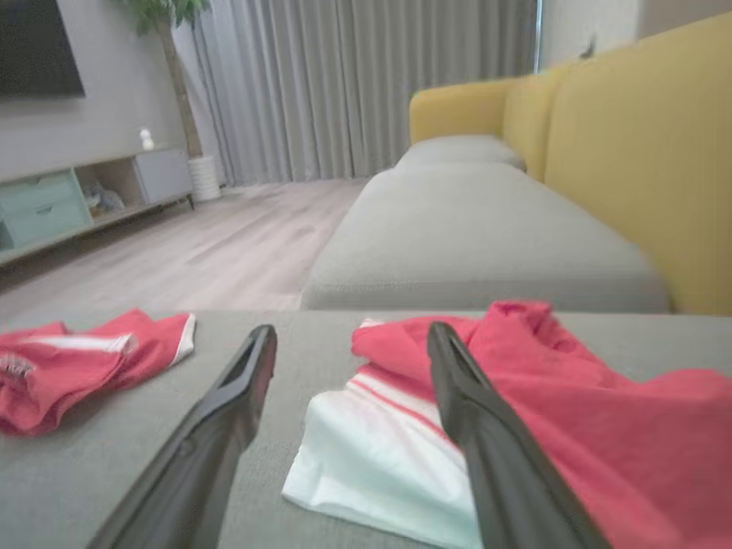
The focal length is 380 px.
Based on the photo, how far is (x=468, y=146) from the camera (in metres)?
1.998

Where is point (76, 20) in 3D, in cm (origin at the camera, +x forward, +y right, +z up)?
(235.5, -185.4, 163.4)

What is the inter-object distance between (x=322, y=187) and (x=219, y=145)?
134.8 centimetres

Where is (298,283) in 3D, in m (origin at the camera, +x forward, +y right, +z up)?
(1.454, -0.264, -0.035)

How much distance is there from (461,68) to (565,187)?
8.255 feet

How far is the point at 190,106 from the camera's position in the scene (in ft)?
10.460

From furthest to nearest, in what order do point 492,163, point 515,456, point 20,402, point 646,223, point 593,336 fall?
point 492,163 > point 646,223 > point 593,336 > point 20,402 > point 515,456

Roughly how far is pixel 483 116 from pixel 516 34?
1.078m

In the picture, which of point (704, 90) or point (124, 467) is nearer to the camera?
point (124, 467)

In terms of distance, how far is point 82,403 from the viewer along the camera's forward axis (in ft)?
0.943

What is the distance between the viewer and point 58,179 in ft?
6.239

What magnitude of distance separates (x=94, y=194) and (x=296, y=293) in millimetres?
1856

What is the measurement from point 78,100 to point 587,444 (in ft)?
10.408

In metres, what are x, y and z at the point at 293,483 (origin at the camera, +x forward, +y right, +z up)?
(0.203, -0.042, -0.120)

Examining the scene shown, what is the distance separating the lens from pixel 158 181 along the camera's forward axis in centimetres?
258.9

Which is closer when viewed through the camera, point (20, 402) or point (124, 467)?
point (124, 467)

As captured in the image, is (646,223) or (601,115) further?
(601,115)

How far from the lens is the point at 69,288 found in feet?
5.339

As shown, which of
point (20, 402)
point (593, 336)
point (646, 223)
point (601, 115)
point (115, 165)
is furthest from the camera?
point (115, 165)

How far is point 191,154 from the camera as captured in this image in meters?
3.226

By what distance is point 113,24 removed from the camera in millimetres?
2635

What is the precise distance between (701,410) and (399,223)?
1.989 feet

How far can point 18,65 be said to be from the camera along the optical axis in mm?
1946
